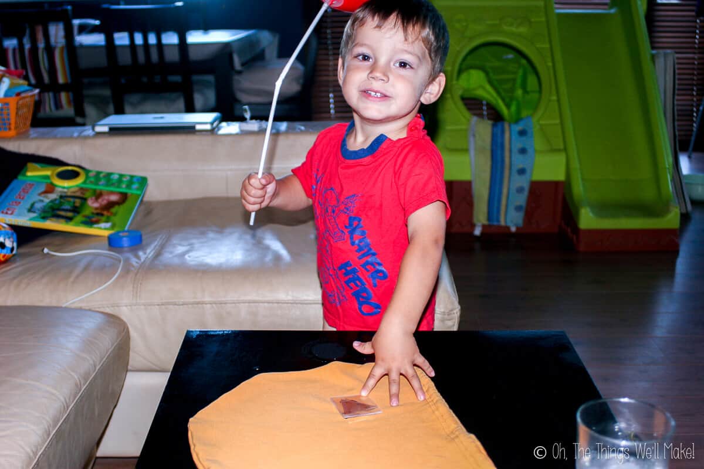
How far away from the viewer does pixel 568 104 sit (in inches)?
138

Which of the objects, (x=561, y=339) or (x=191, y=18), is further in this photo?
(x=191, y=18)

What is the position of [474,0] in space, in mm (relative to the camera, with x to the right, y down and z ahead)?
(650, -1236, 3754)

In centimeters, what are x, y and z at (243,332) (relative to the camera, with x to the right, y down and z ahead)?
(-16, 14, 104)

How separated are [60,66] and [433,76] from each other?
285 cm

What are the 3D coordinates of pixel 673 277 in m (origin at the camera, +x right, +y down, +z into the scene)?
(1.34, 0.18, 2.96)

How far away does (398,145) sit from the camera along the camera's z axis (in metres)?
1.18

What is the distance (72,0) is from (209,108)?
167 centimetres

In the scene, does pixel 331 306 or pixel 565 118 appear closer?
pixel 331 306

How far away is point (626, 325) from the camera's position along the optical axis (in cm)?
252

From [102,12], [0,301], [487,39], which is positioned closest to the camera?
[0,301]

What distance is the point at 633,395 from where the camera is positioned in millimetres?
2043

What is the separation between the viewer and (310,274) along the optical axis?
175cm

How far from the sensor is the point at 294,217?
2.22 metres

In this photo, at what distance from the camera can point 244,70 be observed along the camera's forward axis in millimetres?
3641

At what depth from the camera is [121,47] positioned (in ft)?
11.2

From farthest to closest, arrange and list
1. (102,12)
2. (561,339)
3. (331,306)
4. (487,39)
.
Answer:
(487,39) > (102,12) > (331,306) > (561,339)

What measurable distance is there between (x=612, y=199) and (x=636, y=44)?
89cm

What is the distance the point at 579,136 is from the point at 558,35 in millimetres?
533

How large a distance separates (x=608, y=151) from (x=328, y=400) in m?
3.19

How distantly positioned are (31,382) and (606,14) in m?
3.77

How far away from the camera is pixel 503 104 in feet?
12.4

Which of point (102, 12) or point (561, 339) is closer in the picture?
point (561, 339)
